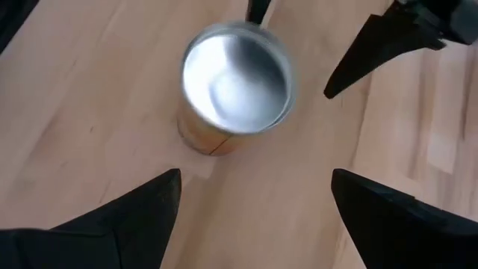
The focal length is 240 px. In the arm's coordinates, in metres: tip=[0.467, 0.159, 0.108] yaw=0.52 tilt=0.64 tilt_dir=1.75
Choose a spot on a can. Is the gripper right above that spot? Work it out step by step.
Can: at (237, 81)
Spot straight below the gripper: (217, 186)
Error right in the image: about -0.006 m (measured in the arm's xy plane; from this camera angle, the point appears right of the landing spot)
Error up in the image: about 0.056 m
Image right, in the arm's axes = (cos(yaw), sin(yaw)) = (cos(0.52), sin(0.52)) = (0.868, 0.497)
Image up, in the arm's axes = (-sin(yaw), cos(yaw)) = (-0.497, 0.868)
Move = error right * image right + error up * image up = -0.006 * (0.868, 0.497) + 0.056 * (-0.497, 0.868) = (-0.033, 0.046) m
Goal = tip + move = (0.467, 0.159) + (-0.033, 0.046) = (0.434, 0.205) m
Length of the move = sqrt((-0.033)^2 + 0.046^2) = 0.057 m
Lined up (within 0.02 m)? 0.057 >= 0.02, so no
